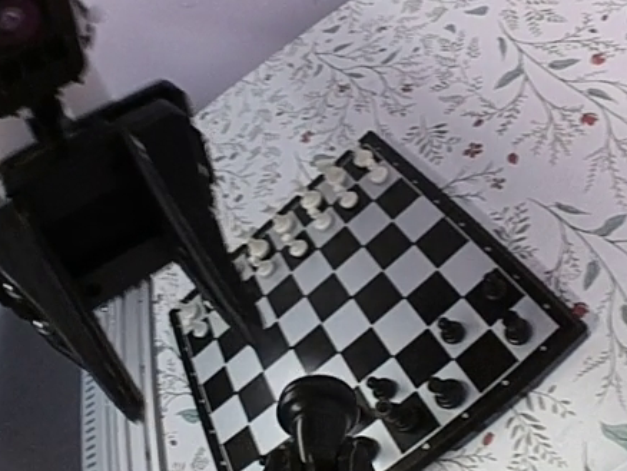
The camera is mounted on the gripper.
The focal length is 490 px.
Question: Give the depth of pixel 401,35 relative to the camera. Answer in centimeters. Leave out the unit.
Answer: 55.2

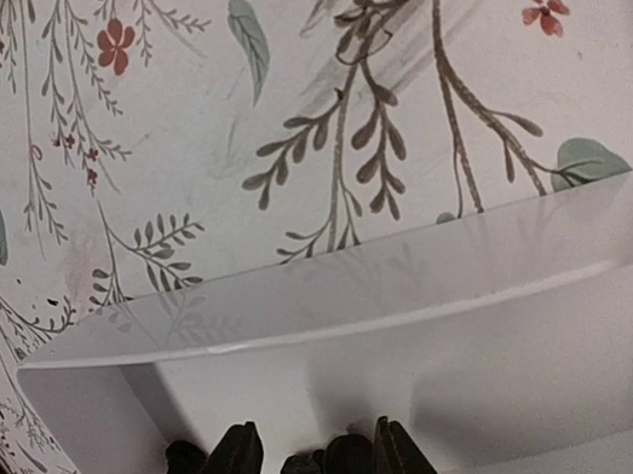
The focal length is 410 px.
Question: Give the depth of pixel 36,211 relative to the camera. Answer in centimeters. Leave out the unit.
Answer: 11.6

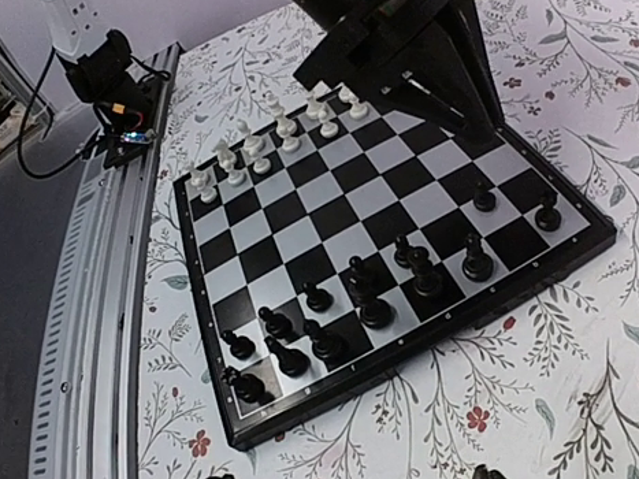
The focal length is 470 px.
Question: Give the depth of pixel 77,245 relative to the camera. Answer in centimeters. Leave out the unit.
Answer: 49.2

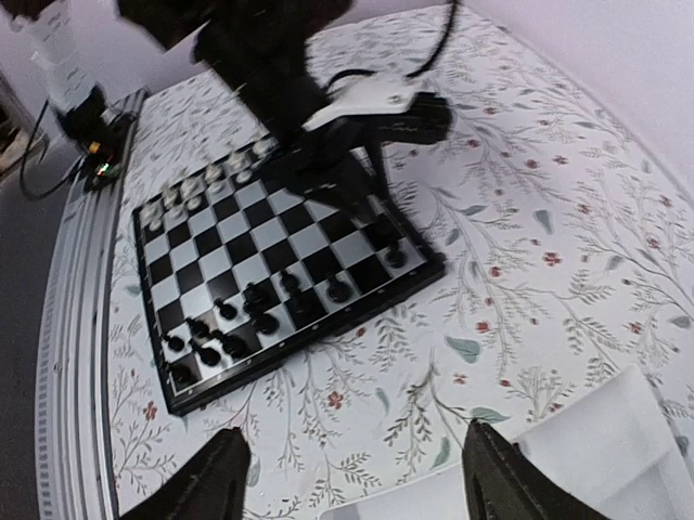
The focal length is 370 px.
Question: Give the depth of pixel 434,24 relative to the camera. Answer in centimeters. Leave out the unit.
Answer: 59.7

